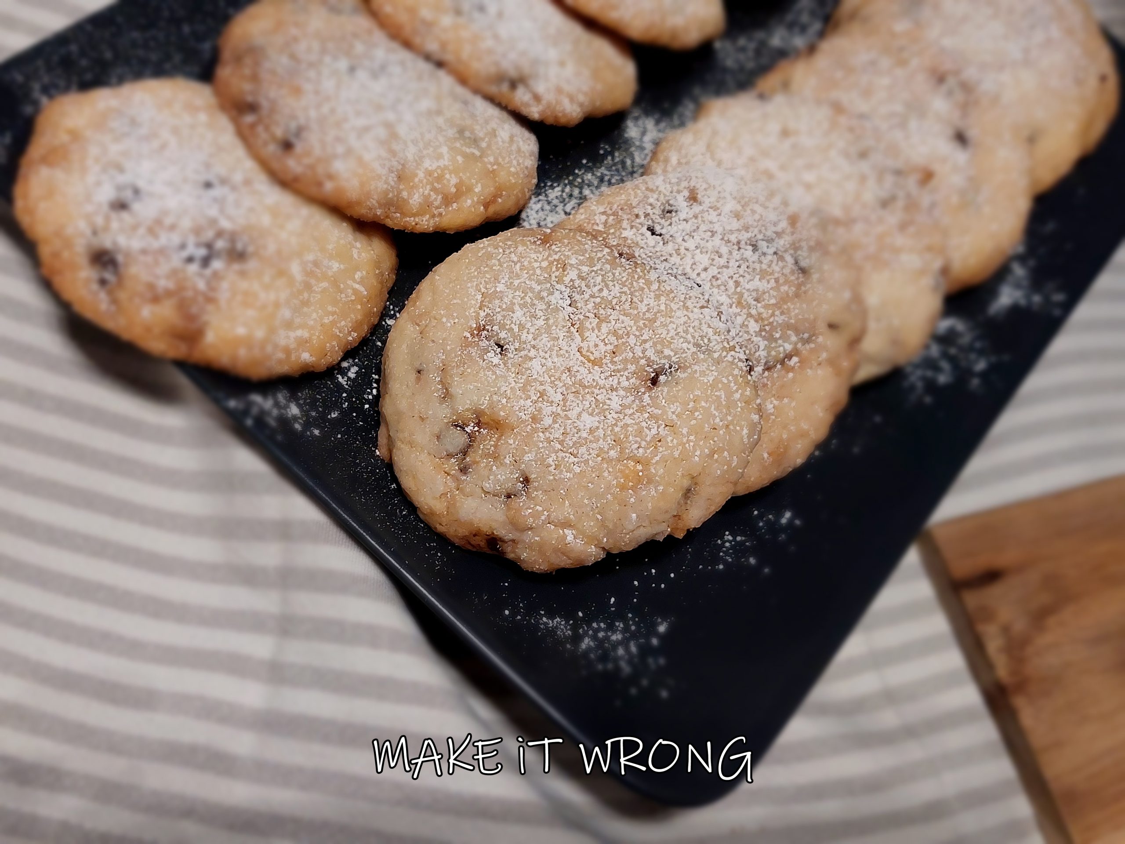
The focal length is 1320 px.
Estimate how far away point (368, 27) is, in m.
0.26
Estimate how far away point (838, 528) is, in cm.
27.7
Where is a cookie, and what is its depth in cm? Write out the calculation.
Position in the image: (194, 234)
Opposite edges: (31, 140), (362, 336)
Size in the image = √((362 - 31)² + (336 - 140)²) = 385 px
Physical size ≈ 7.0 cm
Depth = focal length · physical size / size in the image = 1320 · 7.0 / 385 = 24.0 cm
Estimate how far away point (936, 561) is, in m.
0.31
